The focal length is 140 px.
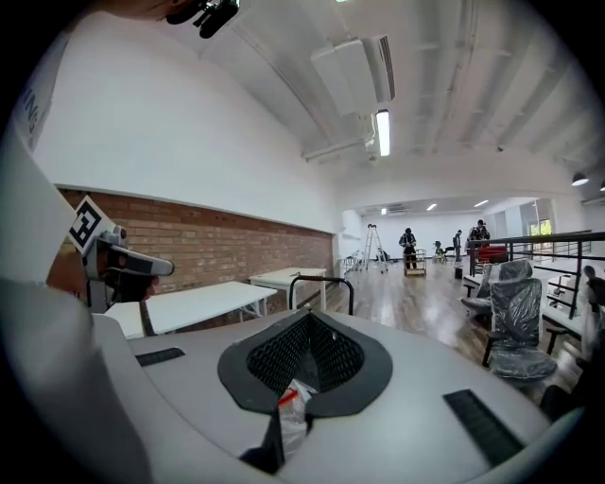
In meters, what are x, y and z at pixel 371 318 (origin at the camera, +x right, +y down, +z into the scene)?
(0.922, 1.110, 1.807)

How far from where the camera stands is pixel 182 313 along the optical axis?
1.807 feet

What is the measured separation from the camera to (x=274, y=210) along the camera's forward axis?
5.704 feet

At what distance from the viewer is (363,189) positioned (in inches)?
142.54

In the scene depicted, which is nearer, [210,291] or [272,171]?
[210,291]

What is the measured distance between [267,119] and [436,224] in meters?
6.77

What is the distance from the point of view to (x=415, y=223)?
514.4 centimetres

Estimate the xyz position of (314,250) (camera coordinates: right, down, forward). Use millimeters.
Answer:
(136, 207, 2964)

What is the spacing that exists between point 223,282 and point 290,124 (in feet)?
8.33

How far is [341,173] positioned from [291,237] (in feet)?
9.26

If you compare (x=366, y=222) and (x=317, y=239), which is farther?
(x=366, y=222)

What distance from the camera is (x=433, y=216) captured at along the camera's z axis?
4.80 meters

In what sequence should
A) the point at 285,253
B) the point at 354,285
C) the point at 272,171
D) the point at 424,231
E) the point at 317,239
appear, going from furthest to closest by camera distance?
the point at 424,231 > the point at 354,285 > the point at 317,239 > the point at 285,253 > the point at 272,171

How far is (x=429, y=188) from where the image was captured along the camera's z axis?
277.9 centimetres

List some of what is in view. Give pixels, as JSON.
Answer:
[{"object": "plastic bag", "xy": [291, 412]}]

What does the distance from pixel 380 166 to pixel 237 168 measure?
3.64 metres

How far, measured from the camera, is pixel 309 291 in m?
2.67

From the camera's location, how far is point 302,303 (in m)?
2.40
